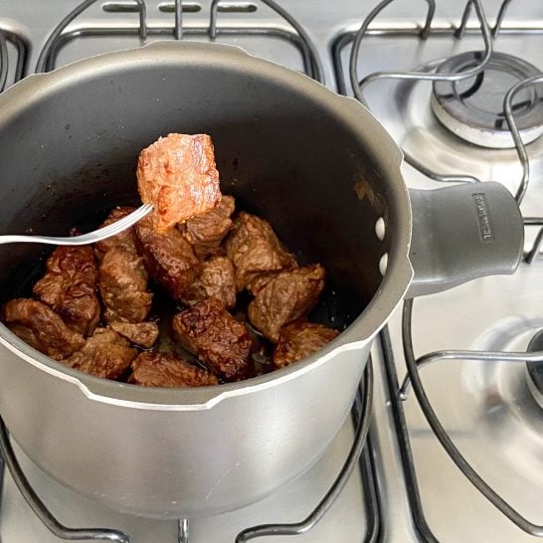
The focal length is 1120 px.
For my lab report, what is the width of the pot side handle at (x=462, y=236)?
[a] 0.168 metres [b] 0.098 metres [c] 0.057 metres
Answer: c
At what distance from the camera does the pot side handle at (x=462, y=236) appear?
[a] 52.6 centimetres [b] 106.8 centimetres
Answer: a
